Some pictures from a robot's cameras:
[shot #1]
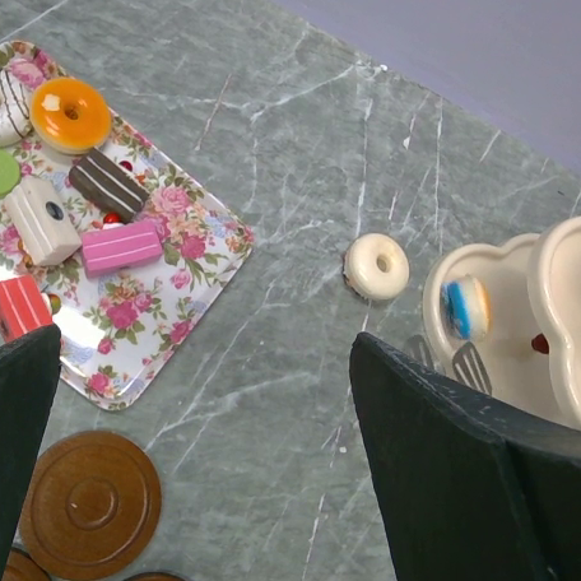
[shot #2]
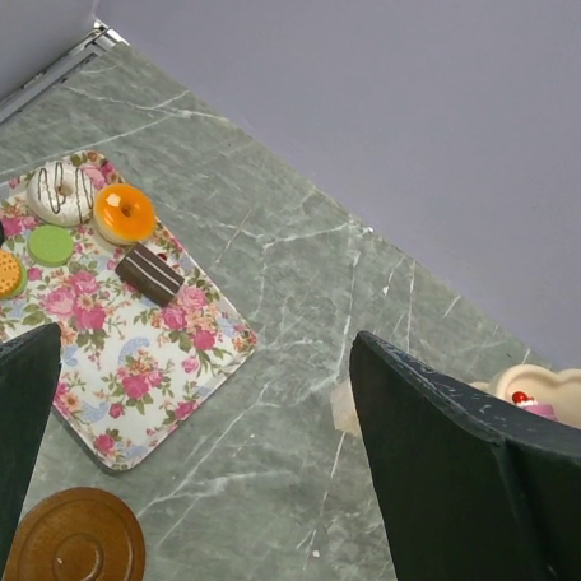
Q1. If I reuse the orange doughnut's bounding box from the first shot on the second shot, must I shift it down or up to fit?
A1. down

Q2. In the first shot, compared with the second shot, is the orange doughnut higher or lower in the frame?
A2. higher

